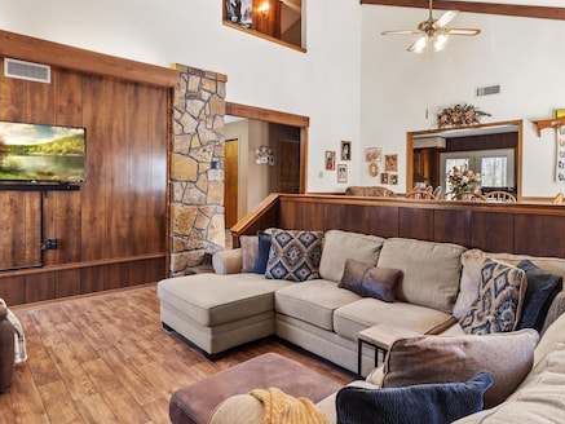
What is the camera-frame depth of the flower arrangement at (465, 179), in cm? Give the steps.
Edge pixels: (447, 179), (480, 179)
Physical size across the view ≈ 36.5 cm
Apparent size = 480 - 447 = 33 px
Focal length ≈ 360 px
Depth = focal length · physical size / apparent size = 360 · 36.5 / 33 = 398.2 cm
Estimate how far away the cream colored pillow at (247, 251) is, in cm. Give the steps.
Edge pixels: (248, 235), (248, 272)
Physical size across the view ≈ 36.7 cm
Apparent size = 272 - 235 = 37 px
Depth = focal length · physical size / apparent size = 360 · 36.7 / 37 = 357.1 cm
